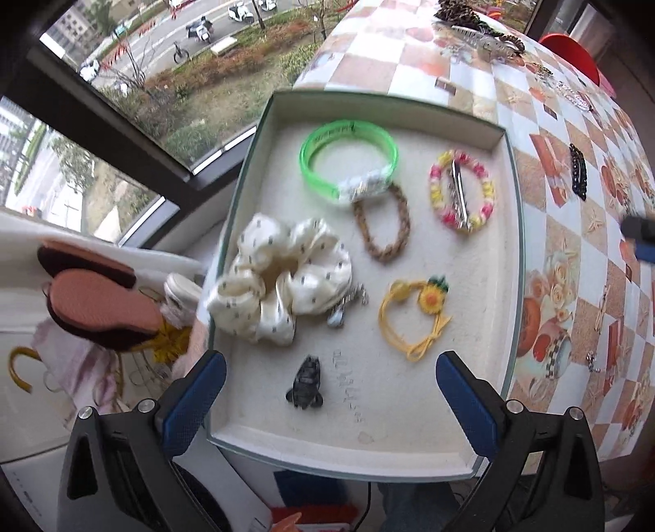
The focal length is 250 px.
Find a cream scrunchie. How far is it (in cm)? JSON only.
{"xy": [242, 309], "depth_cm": 14.2}
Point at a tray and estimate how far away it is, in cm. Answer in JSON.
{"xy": [385, 422], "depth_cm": 17.0}
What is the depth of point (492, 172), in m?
0.183
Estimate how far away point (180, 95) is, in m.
1.473
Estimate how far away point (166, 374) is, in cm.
73.1
